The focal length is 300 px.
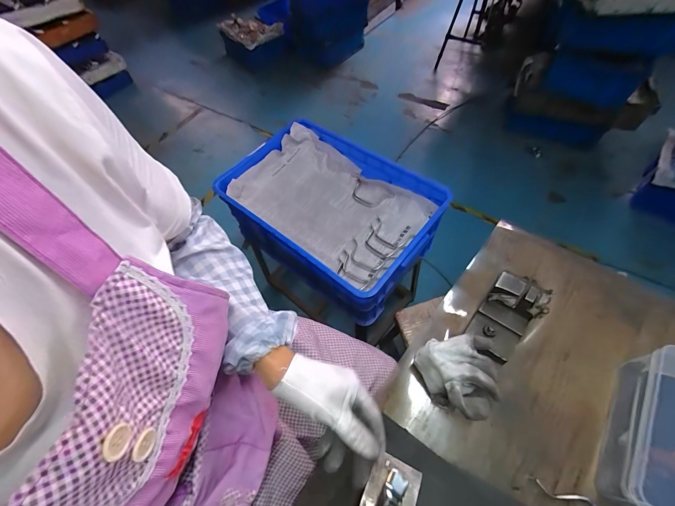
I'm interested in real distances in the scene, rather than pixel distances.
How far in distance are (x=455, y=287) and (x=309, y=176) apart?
0.578 metres

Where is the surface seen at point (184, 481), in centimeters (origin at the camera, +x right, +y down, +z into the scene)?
(-16.2, 24.3, 32.1)

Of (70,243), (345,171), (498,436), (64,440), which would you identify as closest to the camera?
(64,440)

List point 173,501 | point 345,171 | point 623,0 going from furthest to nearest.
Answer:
1. point 623,0
2. point 345,171
3. point 173,501

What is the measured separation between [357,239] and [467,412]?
20.20 inches

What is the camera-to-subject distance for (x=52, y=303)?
181 millimetres

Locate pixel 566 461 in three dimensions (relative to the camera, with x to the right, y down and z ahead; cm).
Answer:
(27.0, 24.6, 35.7)

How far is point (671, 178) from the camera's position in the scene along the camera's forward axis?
136.1 cm

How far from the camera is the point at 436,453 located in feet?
1.208

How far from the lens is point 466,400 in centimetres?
34.4

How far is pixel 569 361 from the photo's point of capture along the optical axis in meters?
0.413

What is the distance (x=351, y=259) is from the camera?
2.516 ft

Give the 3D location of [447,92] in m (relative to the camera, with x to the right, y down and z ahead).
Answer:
(0.823, -1.203, 2.267)

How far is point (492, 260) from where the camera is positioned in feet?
1.625

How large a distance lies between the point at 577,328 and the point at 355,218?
54.2 centimetres

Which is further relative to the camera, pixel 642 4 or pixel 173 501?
pixel 642 4

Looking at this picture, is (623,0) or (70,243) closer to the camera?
(70,243)

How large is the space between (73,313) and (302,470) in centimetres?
36.9

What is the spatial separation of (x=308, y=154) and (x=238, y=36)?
2.076 meters

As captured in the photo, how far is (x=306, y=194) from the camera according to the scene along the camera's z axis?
880mm

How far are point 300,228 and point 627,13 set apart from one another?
1598 millimetres

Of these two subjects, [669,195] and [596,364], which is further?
[669,195]

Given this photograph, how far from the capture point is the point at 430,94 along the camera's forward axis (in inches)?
90.31
